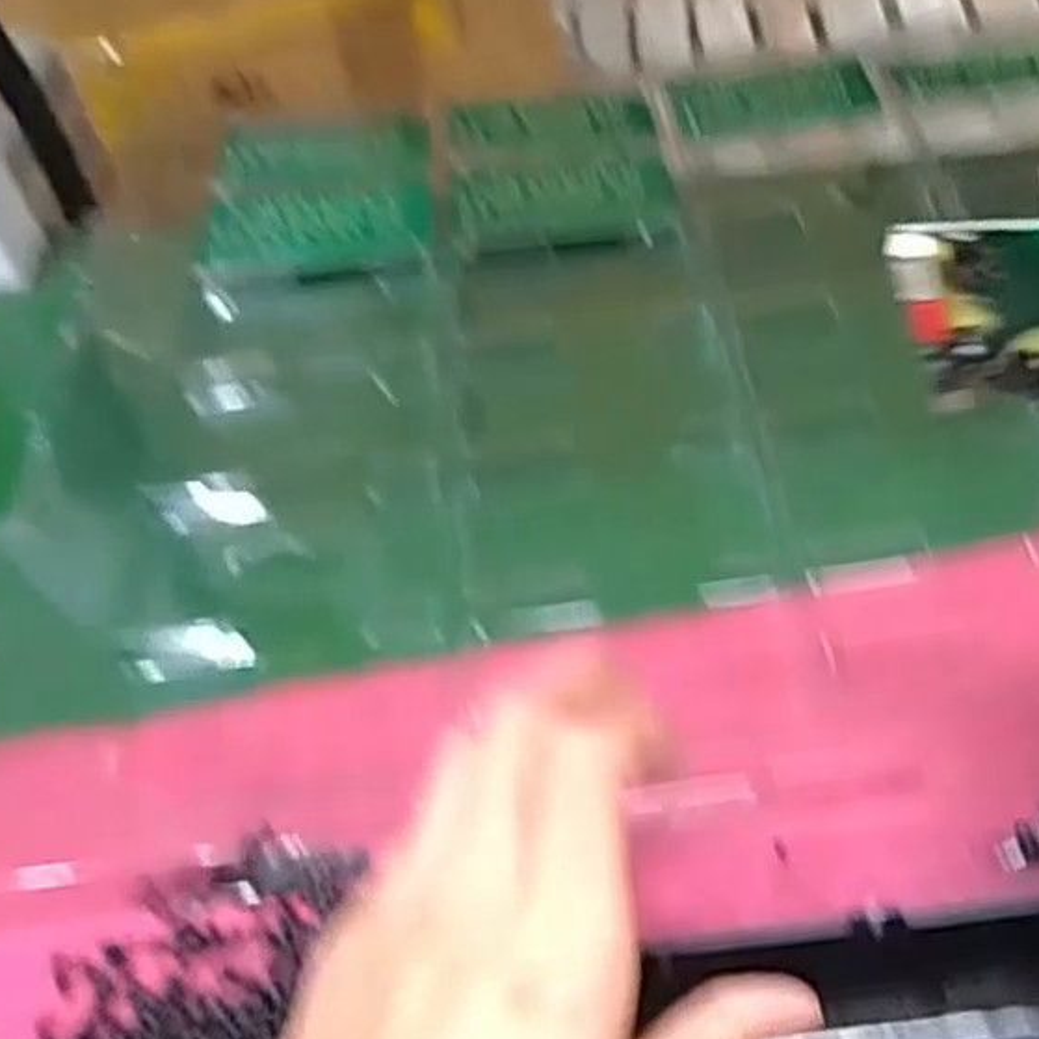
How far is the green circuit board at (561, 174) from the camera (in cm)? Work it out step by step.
Edge pixels: (448, 175), (671, 175)
Actual size ≈ 11.1 cm
Apparent size = 671 - 448 = 223 px
Focal length ≈ 1220 px
Depth = focal length * actual size / apparent size = 1220 * 11.1 / 223 = 60.7 cm
